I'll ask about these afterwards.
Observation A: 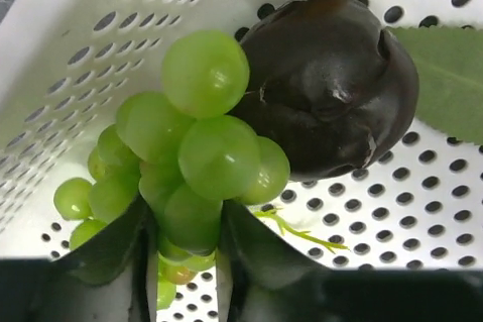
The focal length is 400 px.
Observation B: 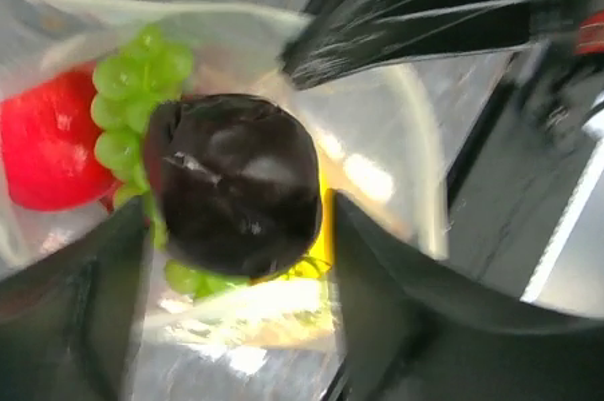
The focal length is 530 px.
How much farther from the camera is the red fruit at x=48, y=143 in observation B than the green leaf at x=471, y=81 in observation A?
9.2 centimetres

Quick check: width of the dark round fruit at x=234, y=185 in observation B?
4.6 centimetres

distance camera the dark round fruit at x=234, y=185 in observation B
14.0 centimetres

